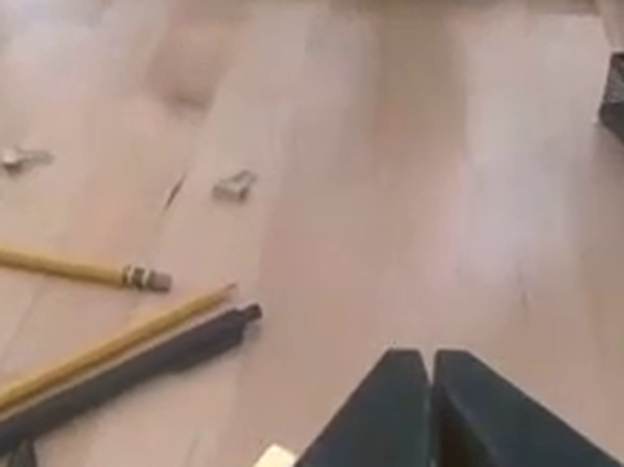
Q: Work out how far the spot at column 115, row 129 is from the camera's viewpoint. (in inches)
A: Its depth is about 19.7in.
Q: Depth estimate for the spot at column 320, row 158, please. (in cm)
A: Looks like 47.7cm.
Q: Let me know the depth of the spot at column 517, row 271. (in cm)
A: 40.5cm from the camera.
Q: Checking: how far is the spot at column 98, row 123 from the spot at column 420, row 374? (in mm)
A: I get 436mm.
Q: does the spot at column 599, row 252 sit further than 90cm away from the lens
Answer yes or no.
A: No
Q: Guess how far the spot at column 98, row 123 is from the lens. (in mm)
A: 507mm, roughly.
